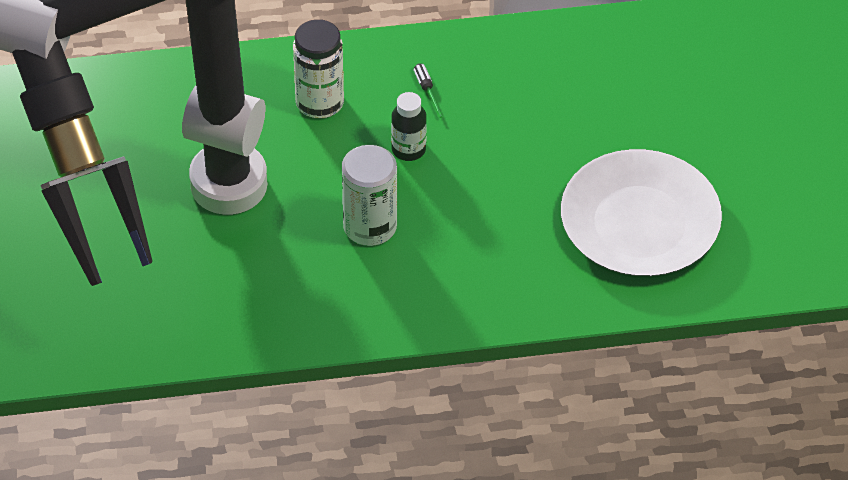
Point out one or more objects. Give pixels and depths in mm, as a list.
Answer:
- jar (318, 69): 3426 mm
- can (369, 195): 3300 mm

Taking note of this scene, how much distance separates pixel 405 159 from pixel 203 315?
13.48 inches

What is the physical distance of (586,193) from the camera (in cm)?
342.0

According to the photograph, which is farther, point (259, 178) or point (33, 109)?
point (259, 178)

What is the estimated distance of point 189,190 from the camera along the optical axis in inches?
135.21

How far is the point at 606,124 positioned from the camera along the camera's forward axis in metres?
3.505

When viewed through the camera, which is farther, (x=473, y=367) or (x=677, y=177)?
(x=473, y=367)

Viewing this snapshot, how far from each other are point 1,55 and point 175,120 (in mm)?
1210

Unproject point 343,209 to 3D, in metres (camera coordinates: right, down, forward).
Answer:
(-0.098, -0.037, 3.361)

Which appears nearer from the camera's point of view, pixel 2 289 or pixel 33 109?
pixel 33 109

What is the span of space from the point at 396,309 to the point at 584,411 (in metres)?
0.938

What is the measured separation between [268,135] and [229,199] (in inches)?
5.51

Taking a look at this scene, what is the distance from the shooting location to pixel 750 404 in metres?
4.212

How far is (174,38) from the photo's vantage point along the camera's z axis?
4.663 meters

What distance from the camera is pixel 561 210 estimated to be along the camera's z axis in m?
3.388

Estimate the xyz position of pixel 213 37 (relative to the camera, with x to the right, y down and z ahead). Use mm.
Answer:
(-242, -232, 3165)

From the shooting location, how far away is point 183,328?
3304mm

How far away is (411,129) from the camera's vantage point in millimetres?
3417
